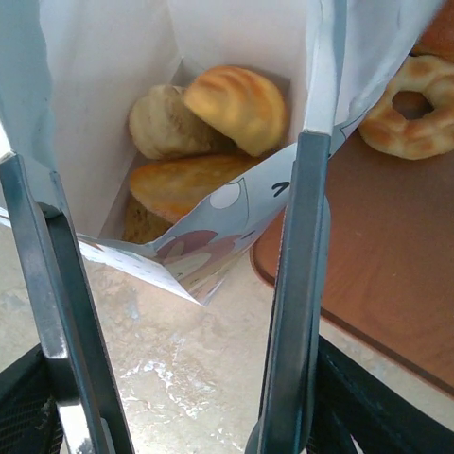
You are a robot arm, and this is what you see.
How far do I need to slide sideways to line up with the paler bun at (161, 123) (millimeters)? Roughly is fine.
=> 17 left
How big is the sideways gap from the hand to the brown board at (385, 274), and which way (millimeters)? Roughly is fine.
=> 183 right
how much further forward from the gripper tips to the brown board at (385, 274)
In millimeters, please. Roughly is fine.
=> 205
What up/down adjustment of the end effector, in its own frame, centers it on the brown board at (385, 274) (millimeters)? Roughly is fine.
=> 120 down
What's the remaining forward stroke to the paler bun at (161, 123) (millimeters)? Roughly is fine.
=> 226
